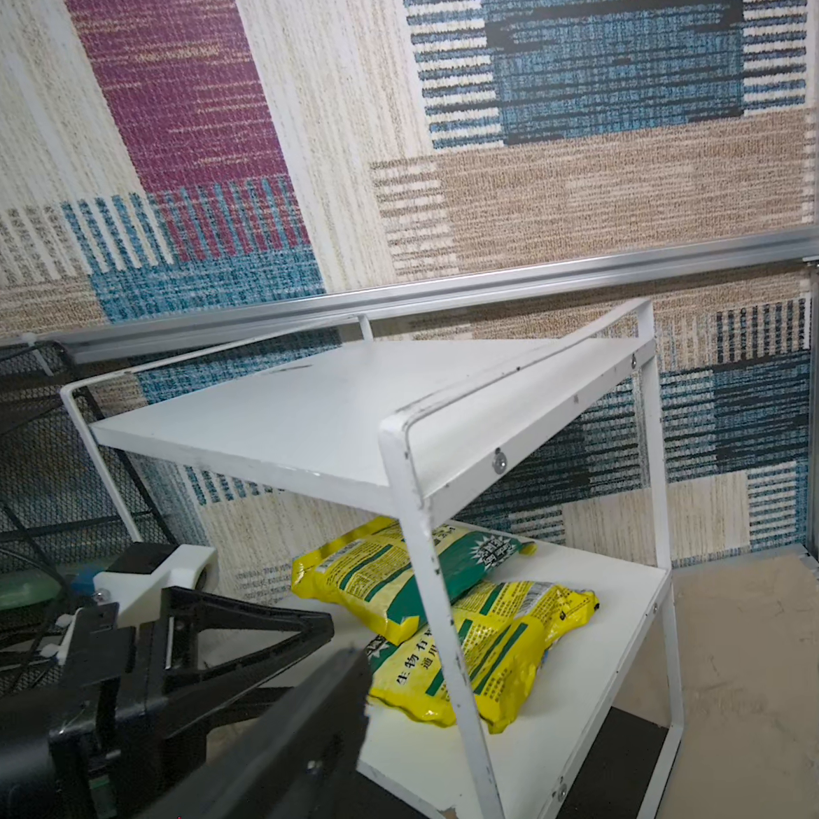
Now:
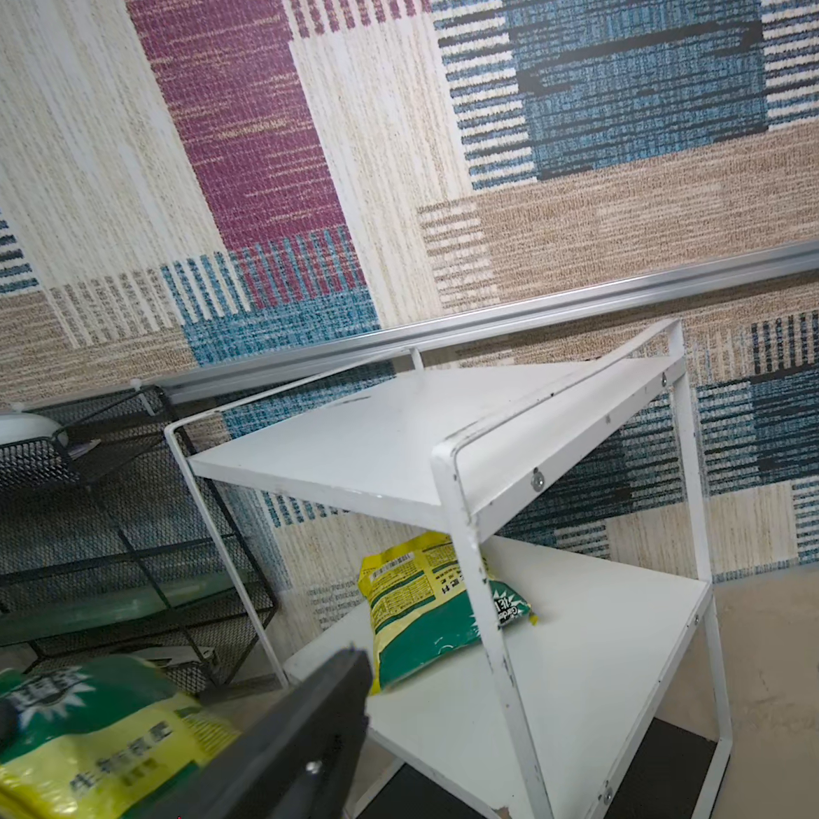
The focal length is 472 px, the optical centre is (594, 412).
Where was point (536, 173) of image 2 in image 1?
[503, 136]
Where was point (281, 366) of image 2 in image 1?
[209, 327]
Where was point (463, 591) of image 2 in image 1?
[411, 579]
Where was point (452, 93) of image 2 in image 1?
[413, 39]
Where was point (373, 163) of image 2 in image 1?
[321, 108]
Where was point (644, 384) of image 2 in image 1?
[613, 365]
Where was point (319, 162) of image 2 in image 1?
[258, 100]
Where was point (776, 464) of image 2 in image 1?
[733, 453]
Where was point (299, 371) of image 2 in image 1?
[230, 334]
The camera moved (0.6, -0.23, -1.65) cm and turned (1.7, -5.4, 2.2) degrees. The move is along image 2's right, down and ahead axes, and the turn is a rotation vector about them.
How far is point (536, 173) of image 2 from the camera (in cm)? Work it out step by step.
In image 1: (503, 136)
Lens distortion: small, but non-square pixels can throw off triangulation
Depth by eye ≈ 51.2 cm
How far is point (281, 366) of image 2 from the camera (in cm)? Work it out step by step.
In image 1: (209, 327)
Lens distortion: small
With the camera's turn undone = (209, 327) rotated by (-1.7, 5.4, -2.2) degrees = (277, 360)
Disparity in y = 360 − 366 = -6 px, too small to triangulate
Depth by eye ≈ 53.9 cm
